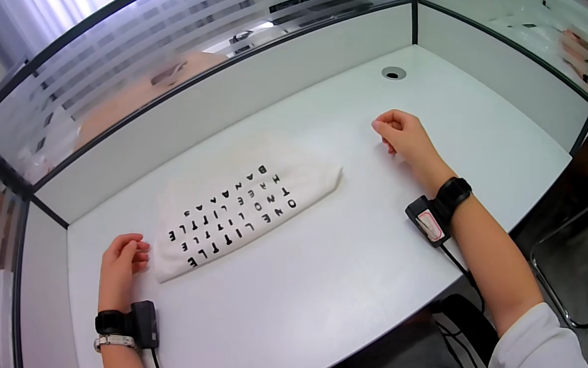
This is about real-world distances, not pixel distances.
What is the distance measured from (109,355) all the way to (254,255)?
25.6cm

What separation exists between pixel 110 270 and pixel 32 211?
27.3 cm

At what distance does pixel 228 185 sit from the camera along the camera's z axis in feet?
1.730

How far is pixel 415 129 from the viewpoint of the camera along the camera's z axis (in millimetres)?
432

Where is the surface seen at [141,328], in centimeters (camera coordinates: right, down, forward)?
(-21.2, 20.0, 35.2)

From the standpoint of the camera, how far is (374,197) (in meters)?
0.451

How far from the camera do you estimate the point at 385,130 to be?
455 mm

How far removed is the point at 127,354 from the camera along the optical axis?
324 millimetres

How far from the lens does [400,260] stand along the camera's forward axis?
385mm

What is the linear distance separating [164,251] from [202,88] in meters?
0.466

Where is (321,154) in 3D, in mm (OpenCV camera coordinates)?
(48, -51, 530)

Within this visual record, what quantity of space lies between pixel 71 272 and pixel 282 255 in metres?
0.448

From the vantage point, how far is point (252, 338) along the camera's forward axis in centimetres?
35.6

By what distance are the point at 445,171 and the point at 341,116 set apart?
0.268 m

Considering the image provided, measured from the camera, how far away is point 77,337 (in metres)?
0.392

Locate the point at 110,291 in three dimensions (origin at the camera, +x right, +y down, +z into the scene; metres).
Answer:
(-0.267, 0.153, 0.365)

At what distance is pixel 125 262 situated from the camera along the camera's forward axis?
1.336ft

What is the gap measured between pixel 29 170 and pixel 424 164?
0.740 metres
